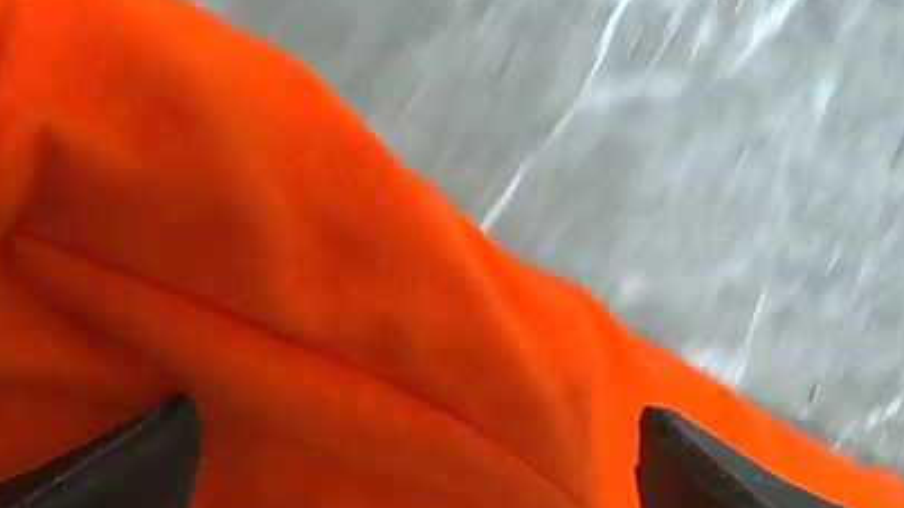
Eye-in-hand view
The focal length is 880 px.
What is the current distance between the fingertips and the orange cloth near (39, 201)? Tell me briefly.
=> 6.7cm, roughly.
